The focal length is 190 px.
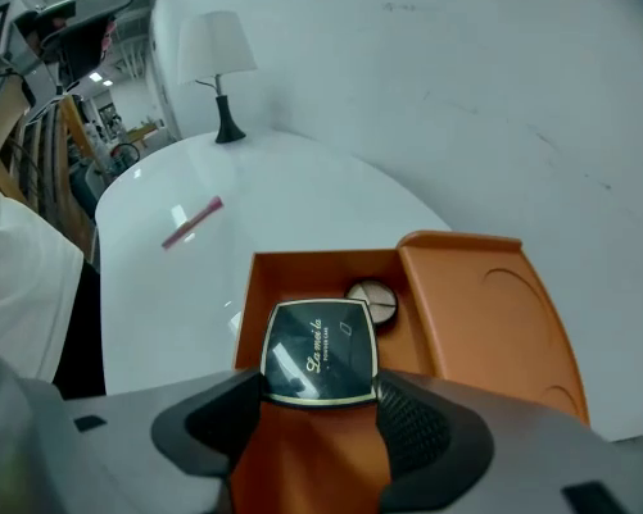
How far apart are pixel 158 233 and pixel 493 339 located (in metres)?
0.403

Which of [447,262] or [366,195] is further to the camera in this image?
[366,195]

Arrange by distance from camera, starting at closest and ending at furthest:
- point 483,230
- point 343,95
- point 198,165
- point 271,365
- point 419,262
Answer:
point 271,365
point 419,262
point 483,230
point 343,95
point 198,165

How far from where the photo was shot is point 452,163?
270 mm

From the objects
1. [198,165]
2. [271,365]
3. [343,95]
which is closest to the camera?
[271,365]

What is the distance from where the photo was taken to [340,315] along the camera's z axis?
98mm

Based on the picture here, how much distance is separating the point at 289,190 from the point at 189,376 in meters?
0.289

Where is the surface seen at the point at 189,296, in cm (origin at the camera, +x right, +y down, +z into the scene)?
(-14.1, 4.1, 18.0)

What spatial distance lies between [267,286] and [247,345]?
0.195ft

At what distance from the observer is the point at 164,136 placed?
291.3 centimetres

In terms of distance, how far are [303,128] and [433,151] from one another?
0.366 meters

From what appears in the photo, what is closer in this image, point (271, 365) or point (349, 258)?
point (271, 365)

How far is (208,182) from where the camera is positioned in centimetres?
33.9

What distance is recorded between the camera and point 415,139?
0.299m

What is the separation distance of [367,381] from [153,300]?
23.3 cm

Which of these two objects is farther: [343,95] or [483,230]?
[343,95]

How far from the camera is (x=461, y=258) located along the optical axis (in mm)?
134

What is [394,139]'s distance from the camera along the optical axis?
0.328m

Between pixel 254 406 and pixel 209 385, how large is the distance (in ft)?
0.093

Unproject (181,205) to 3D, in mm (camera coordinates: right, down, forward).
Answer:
(-242, -93, 290)

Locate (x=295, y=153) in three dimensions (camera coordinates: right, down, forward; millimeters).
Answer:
(-59, -244, 425)

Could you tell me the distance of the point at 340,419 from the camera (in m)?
0.113

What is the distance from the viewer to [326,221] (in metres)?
0.263
